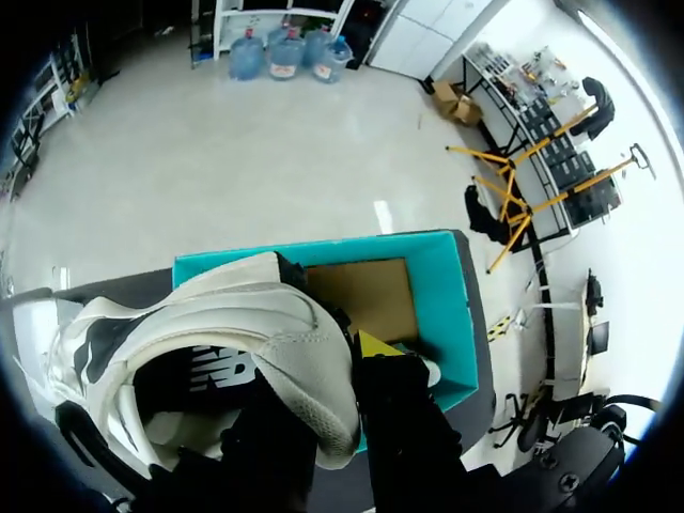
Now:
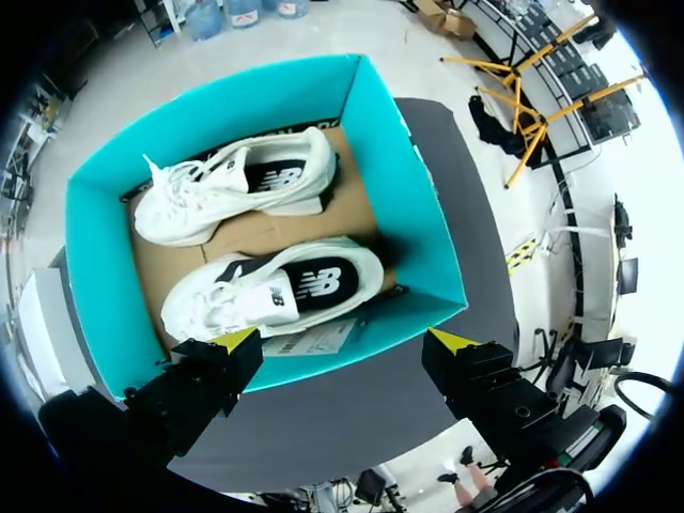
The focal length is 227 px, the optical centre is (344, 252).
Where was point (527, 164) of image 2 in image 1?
[509, 250]
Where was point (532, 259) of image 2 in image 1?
[506, 334]
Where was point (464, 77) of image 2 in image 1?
[464, 166]
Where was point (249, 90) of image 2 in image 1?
[375, 246]
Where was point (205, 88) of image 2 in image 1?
[355, 243]
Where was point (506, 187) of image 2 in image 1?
[487, 272]
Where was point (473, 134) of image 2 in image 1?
[465, 224]
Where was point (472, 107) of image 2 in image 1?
[468, 197]
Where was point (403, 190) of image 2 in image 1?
[449, 325]
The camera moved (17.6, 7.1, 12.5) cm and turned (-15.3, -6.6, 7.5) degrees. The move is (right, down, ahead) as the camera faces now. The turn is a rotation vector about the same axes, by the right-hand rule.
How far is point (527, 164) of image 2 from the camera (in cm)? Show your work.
In image 1: (509, 250)
Lens distortion: too large to triangulate
Estimated depth ≈ 143.1 cm
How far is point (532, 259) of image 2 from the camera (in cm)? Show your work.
In image 1: (506, 334)
Lens distortion: too large to triangulate
Estimated depth ≈ 140.4 cm
